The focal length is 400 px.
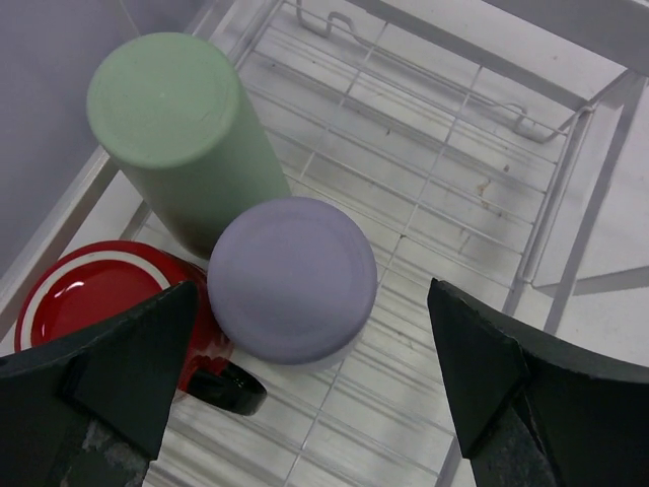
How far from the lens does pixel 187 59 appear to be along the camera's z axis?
0.159 m

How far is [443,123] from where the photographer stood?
353 millimetres

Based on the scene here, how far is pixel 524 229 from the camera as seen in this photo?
33.2cm

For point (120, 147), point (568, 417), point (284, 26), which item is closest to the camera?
point (568, 417)

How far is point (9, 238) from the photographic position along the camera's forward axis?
328 mm

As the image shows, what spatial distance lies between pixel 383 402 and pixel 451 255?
0.127 meters

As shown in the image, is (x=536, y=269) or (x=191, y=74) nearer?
(x=191, y=74)

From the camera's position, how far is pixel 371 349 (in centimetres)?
30.2

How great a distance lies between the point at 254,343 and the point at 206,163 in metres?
0.073

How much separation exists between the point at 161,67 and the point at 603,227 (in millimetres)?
354

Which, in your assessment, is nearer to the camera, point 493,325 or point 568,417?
point 568,417

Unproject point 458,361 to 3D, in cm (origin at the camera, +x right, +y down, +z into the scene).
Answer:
(3.9, 3.5, 11.9)

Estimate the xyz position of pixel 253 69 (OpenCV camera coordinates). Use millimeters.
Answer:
(-71, -161, 358)

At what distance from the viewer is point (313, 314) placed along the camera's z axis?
0.140m

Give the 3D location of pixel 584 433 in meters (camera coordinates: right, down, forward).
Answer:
(0.042, 0.031, 0.065)

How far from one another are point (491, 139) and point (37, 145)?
14.99 inches

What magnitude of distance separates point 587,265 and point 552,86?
0.147 metres

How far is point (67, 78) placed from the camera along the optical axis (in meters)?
0.309

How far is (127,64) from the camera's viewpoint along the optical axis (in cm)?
15.7

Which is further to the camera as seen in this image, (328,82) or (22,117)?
(328,82)

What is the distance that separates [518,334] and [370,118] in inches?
11.42

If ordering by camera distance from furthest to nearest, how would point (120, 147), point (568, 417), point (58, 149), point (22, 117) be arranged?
1. point (58, 149)
2. point (22, 117)
3. point (120, 147)
4. point (568, 417)

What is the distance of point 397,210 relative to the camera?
0.331 meters
